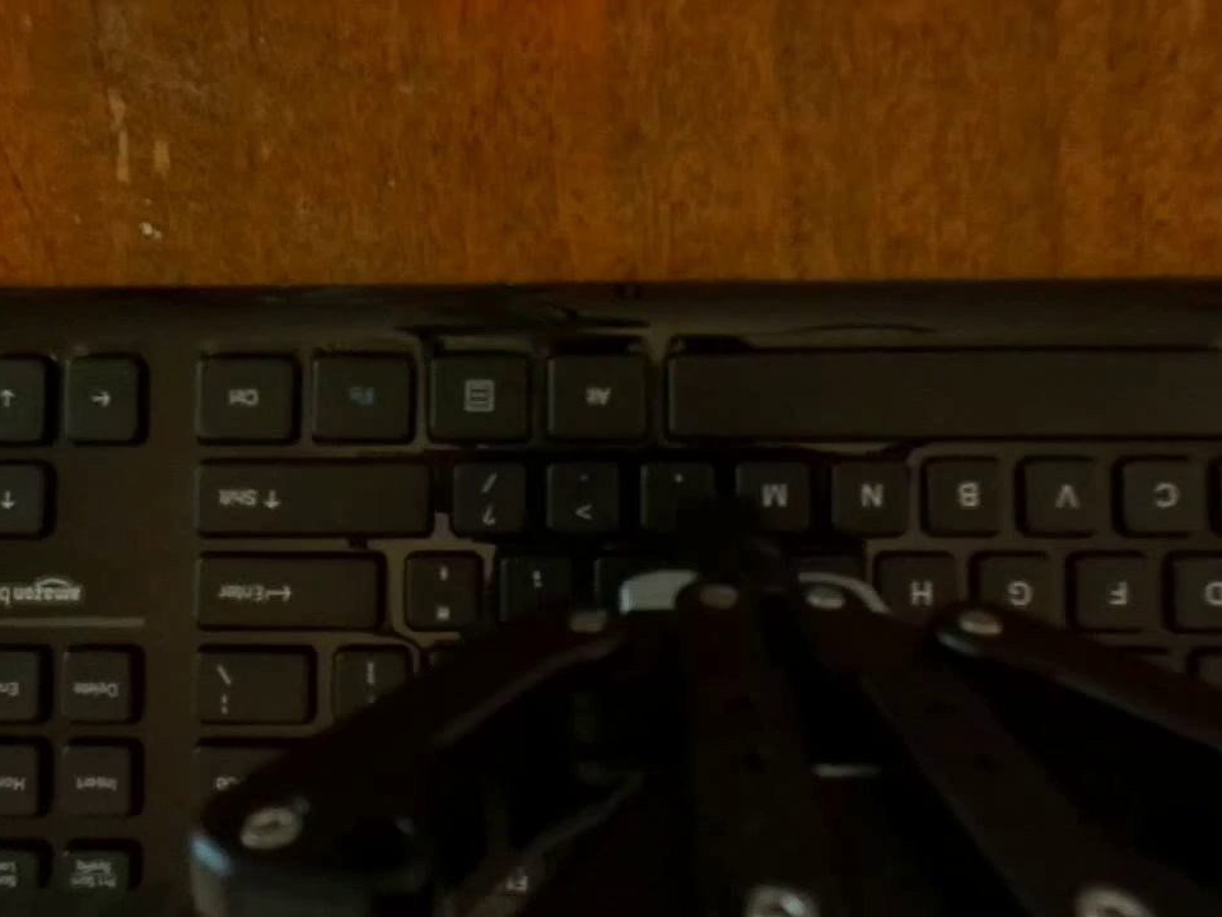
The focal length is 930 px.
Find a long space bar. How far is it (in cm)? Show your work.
Pixel: (956, 394)
Opposite edges: (962, 350), (962, 437)
Span in the image = 437 - 350 = 87 px
Physical span ≈ 1.7 cm
Distance from the camera = focal length × physical span / span in the image = 930 × 1.7 / 87 = 18.2 cm
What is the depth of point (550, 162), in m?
0.201
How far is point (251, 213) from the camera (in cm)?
20.4
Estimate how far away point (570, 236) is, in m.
0.202
